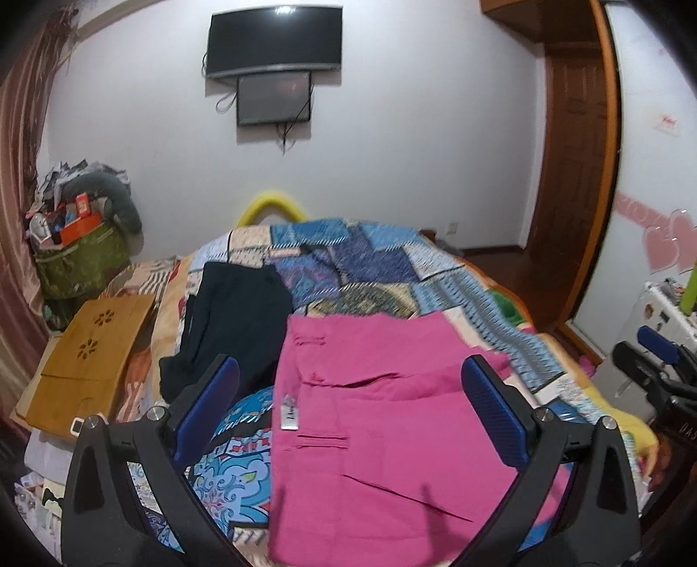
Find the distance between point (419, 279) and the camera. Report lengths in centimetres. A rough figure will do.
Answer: Depth: 67 cm.
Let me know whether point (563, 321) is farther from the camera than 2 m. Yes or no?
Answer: no
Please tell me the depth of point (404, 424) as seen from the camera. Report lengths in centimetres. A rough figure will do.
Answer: 25 cm, roughly.
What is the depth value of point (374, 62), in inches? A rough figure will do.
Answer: Somewhere near 46 in.
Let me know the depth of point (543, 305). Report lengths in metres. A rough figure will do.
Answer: The depth is 1.48 m.
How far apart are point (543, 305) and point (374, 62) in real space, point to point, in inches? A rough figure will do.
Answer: Straight line: 74 in.
